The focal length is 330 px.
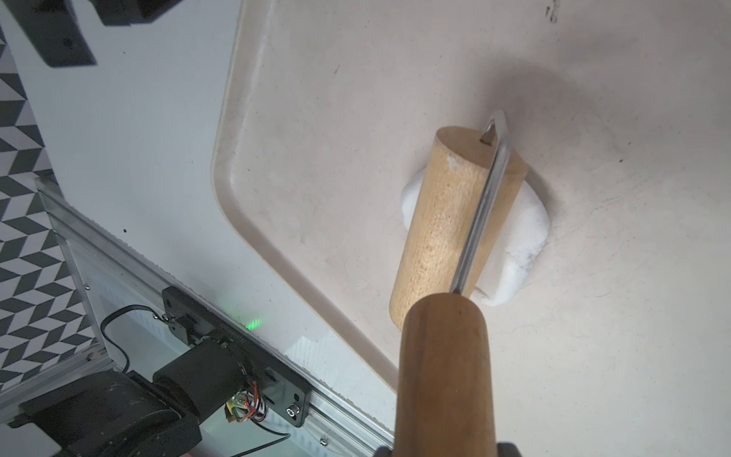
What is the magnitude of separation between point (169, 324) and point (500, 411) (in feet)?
1.316

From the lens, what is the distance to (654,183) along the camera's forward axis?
0.133 metres

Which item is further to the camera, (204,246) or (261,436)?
(261,436)

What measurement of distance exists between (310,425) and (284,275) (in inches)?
7.49

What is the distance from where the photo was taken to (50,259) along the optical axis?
567 mm

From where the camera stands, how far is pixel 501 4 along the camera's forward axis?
0.147 meters

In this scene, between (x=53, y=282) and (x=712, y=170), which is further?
(x=53, y=282)

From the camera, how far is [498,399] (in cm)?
21.8

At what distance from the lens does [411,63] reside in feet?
0.579

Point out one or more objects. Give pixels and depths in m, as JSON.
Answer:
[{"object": "scuffed beige round-cornered tray", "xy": [645, 341], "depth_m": 0.153}, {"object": "pale wooden cylindrical roller", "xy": [444, 224], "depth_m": 0.134}]

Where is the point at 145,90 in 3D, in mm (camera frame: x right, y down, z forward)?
(-170, -99, 307)

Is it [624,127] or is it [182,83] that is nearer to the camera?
[624,127]

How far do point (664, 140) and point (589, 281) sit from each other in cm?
6.9

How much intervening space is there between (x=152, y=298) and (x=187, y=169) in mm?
230

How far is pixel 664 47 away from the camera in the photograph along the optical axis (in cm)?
12.0

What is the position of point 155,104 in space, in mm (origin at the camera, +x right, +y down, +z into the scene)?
(-164, -90, 307)

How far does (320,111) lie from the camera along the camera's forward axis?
218 mm

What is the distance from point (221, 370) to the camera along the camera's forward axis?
1.175 feet
